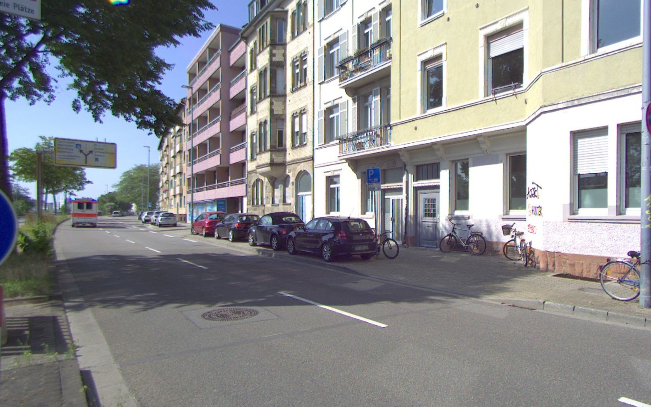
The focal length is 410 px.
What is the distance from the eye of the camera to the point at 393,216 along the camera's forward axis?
18.5 metres

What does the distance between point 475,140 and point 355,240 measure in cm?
562

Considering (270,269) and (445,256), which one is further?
(445,256)

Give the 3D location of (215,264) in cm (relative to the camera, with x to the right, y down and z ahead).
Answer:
(-325, 173, 1244)

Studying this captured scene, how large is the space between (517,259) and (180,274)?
30.9ft

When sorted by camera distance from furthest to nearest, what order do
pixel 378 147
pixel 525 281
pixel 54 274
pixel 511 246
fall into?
pixel 378 147, pixel 511 246, pixel 54 274, pixel 525 281

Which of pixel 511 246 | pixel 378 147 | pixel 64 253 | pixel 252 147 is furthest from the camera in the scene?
pixel 252 147

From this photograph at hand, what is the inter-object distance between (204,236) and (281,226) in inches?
359

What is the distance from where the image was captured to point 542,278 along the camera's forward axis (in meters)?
9.08

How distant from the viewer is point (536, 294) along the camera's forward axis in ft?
24.3

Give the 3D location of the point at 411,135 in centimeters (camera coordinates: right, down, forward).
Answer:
(341, -256, 1602)

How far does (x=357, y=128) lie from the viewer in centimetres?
2044

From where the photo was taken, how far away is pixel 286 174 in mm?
27406

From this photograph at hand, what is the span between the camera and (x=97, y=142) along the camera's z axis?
123ft

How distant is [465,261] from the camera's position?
38.5ft

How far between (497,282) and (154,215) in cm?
4262

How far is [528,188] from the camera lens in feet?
37.5

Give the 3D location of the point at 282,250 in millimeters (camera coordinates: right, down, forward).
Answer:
(-1630, 1729, 15816)

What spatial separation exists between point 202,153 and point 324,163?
25820 millimetres

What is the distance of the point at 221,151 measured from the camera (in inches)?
1472

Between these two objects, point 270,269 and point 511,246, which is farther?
point 511,246

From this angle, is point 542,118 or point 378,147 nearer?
point 542,118

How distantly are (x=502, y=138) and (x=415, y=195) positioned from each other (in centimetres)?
478
